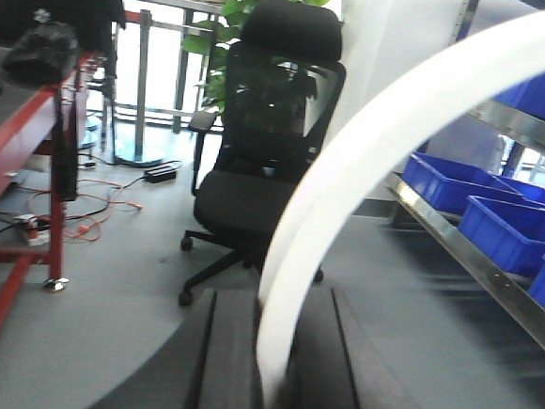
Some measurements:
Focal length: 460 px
(1) Work out how much farther the spot at <347, 253> lies from the camera than the spot at <401, 353> does. Answer in m.
Solution: roughly 0.53 m
(2) Distance of the spot at <379, 394> from the lens? Answer in m.
Solution: roughly 0.07 m
(3) Please estimate how far the spot at <401, 353> lies from the spot at <379, 394>. Answer in m.
Solution: roughly 1.79 m
(4) From this vantage point, how far off is the spot at <363, 259>? Answer in m.
Solution: roughly 2.24 m
(5) what is distance of the spot at <369, 14> to the camera
Answer in m.
Solution: roughly 2.27 m
(6) Please tell me the depth of the spot at <541, 276> as seen from the camera. Answer in m.
Solution: roughly 1.54 m
(7) The spot at <231, 259> closer than 3 m to the lens? Answer yes or no.
Solution: yes
